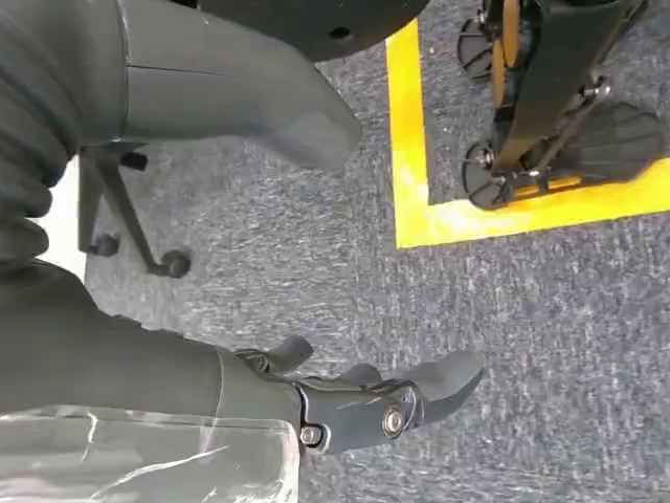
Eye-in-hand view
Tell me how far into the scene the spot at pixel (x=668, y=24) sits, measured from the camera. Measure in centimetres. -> 47.0 cm.
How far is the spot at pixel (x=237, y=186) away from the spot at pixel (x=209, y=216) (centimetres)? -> 9.7 cm.
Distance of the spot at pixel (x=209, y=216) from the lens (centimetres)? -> 95.3 cm.
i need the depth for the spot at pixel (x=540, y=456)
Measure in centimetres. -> 51.2 cm.
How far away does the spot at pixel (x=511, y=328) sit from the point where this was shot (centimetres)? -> 54.9 cm.
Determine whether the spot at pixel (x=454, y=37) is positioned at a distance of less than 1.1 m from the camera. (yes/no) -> Yes.
